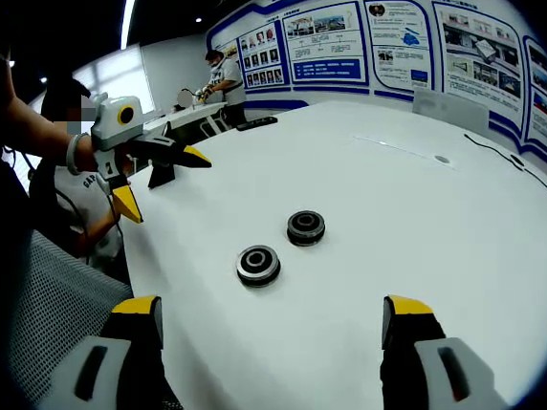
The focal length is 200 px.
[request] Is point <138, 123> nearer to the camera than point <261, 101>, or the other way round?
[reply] I'd say point <138, 123>.
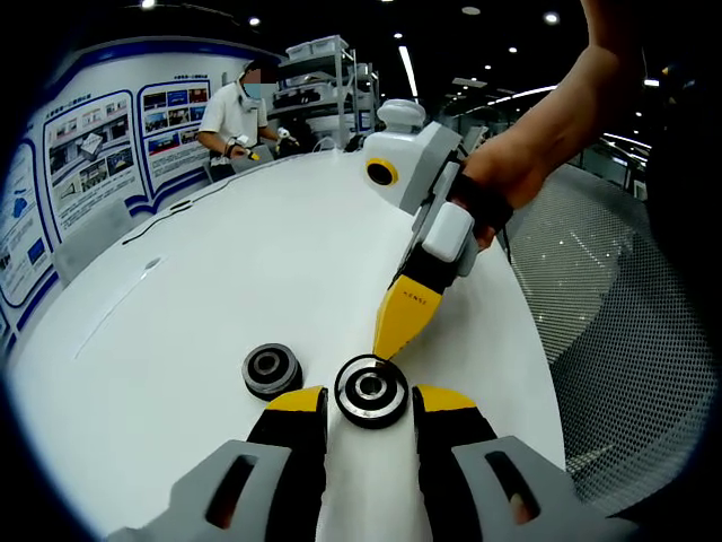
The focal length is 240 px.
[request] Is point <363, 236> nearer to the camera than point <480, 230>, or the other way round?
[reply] I'd say point <480, 230>.
